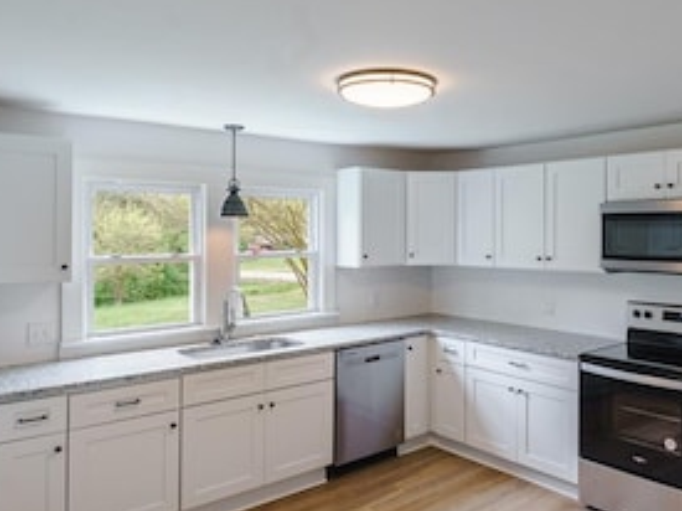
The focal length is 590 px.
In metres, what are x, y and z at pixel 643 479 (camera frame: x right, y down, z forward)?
(1.68, 1.24, 3.02)

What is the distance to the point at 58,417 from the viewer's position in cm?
300

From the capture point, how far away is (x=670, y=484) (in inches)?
114

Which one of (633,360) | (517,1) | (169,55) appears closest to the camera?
(517,1)

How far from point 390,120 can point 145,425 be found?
7.06ft

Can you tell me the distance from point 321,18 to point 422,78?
0.68 metres

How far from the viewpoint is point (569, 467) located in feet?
11.3

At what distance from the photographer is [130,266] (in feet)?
12.8

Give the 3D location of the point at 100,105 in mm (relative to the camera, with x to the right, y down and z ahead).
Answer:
(-1227, -791, 3323)

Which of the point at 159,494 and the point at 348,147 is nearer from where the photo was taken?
the point at 159,494

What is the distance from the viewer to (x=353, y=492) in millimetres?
3736

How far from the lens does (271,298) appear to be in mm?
4461

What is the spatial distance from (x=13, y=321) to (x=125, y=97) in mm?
1386

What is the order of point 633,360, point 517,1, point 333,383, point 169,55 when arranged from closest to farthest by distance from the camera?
point 517,1 → point 169,55 → point 633,360 → point 333,383

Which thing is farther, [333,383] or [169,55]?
[333,383]

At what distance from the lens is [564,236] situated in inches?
148

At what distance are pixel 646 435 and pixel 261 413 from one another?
7.20 ft

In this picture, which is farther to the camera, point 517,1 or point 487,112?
point 487,112

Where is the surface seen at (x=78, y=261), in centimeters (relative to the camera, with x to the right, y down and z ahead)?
(-148, 4, 369)

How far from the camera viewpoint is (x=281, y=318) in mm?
4435

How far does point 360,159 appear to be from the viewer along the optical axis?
4.78 m

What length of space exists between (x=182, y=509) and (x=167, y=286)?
1387mm

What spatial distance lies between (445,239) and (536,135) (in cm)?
109
